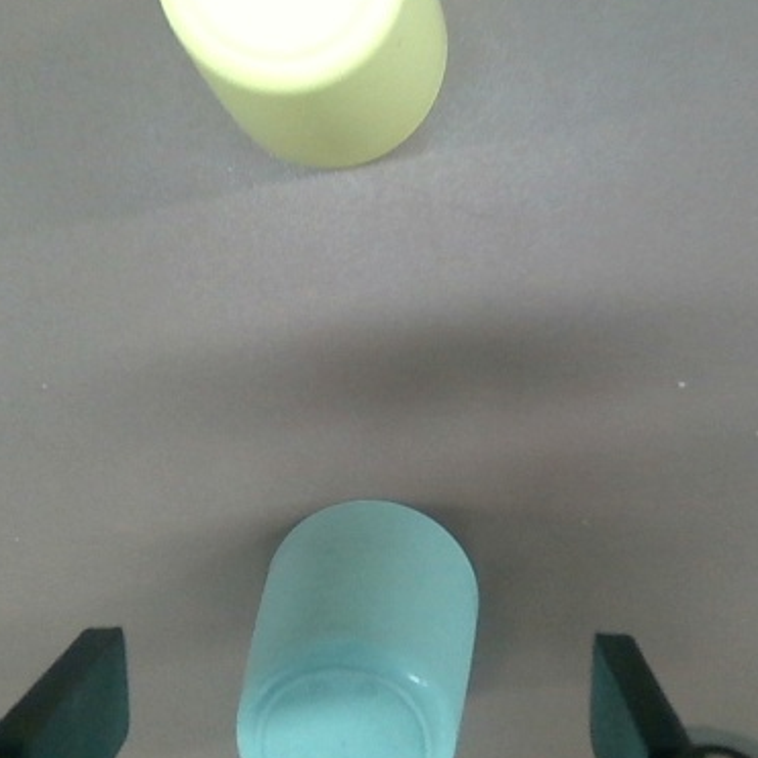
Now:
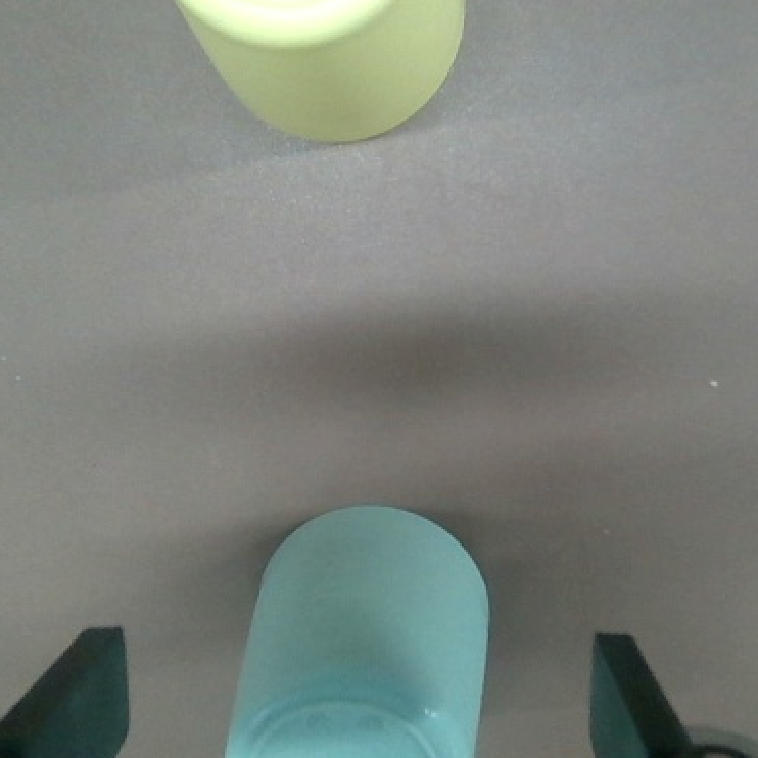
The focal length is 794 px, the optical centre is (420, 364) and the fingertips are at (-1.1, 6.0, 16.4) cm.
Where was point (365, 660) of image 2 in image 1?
[362, 635]
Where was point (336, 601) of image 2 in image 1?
[336, 586]
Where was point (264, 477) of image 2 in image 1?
[269, 475]
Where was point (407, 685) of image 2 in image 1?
[400, 657]
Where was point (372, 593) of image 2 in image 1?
[369, 578]
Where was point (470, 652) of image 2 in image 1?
[460, 631]
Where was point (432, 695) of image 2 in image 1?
[422, 667]
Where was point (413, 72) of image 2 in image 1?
[399, 108]
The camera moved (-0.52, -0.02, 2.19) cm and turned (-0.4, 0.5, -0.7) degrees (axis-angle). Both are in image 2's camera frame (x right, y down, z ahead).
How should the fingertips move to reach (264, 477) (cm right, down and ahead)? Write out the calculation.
Match in image 1: (269, 475)
Lens distortion: small
Corrected for the turn = (269, 475) rotated by (0.4, -0.5, 0.7) degrees = (261, 468)
Shift in y = 468 - 477 = -9 px, too small to triangulate
Estimated depth ≈ 25.0 cm
Right of the camera = (x - centre x) · depth / focal length = (264 - 420) · 25.0 / 794 = -4.9 cm
Down from the camera = (y - centre y) · depth / focal length = (477 - 364) · 25.0 / 794 = 3.6 cm
Offset = (right, down, depth) - fingertips = (-4.9, 3.6, 25.0) - (-1.1, 6.0, 16.4) = (-3.8, -2.4, 8.6) cm
Would closing now pinch that exact spot? no
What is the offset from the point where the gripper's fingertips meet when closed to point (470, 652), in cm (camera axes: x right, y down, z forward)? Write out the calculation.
Match in image 1: (460, 631)
Lens distortion: small
Corrected for the turn = (460, 631) rotated by (0.4, -0.5, 0.7) degrees = (450, 625)
Shift in y = 625 - 652 = -27 px
Pixels from centre = 625 - 364 = 261 px
Depth = (focal length · move down - pixels from centre · move ahead) / shift = (794 · (-0.02) - 261 · 2.19) / (-27) = (-15.88 - 571.59) / (-27) = -587.47 / (-27) = 21.8 cm
Right of the camera = (x - centre x) · depth / focal length = (470 - 420) · 21.8 / 794 = 1.4 cm
Down from the camera = (y - centre y) · depth / focal length = (652 - 364) · 21.8 / 794 = 7.9 cm
Offset = (right, down, depth) - fingertips = (1.4, 7.9, 21.8) - (-1.1, 6.0, 16.4) = (2.5, 1.9, 5.4) cm
Would closing now pinch that exact spot? no
